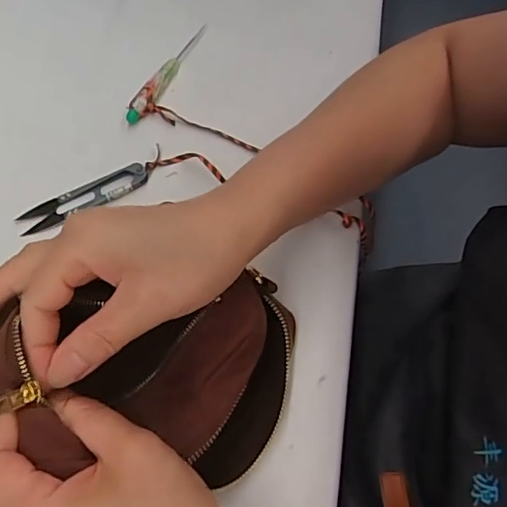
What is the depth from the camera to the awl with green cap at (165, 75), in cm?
43.7
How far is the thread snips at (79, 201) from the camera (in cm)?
39.6
